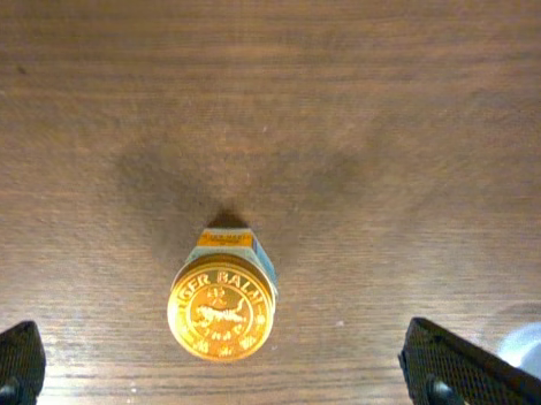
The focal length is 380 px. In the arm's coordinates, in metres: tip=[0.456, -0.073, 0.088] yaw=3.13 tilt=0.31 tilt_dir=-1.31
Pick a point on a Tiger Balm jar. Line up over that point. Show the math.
Tiger Balm jar: at (221, 305)
Spot straight below the gripper: (234, 283)
Error right in the image ≈ -0.004 m
Error up in the image ≈ -0.008 m
Image right, in the arm's axes = (cos(yaw), sin(yaw)) = (cos(3.13), sin(3.13)) = (-1.000, 0.012)
Image up, in the arm's axes = (-sin(yaw), cos(yaw)) = (-0.012, -1.000)
Move = error right · image right + error up · image up = -0.004 · (-1.000, 0.012) + (-0.008) · (-0.012, -1.000) = (0.004, 0.008) m
Goal = tip + move = (0.456, -0.073) + (0.004, 0.008) = (0.460, -0.065) m
Length of the move = √(0.004² + 0.008²) = 0.009 m
Lined up to begin with (within 0.02 m)? 0.009 < 0.02, so yes
